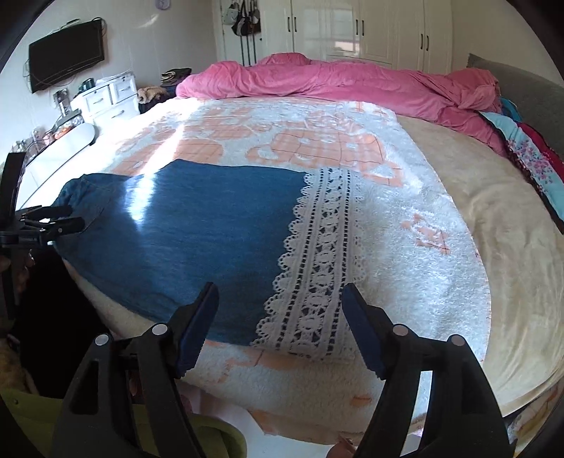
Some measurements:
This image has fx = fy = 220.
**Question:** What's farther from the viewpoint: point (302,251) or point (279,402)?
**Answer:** point (302,251)

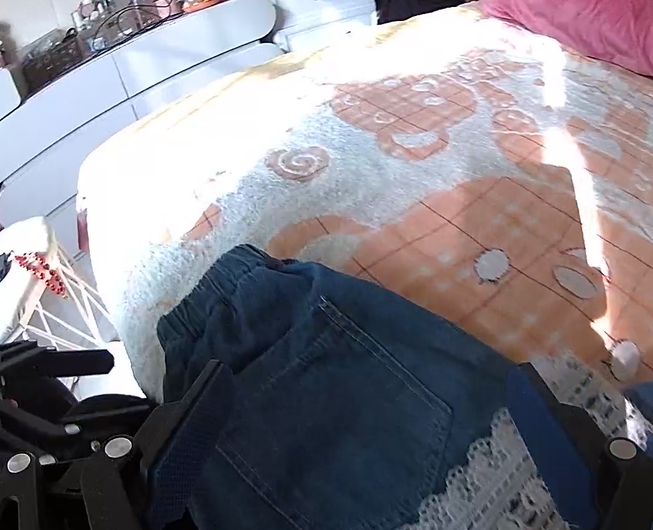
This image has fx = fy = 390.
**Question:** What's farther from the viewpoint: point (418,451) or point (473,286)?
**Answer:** point (473,286)

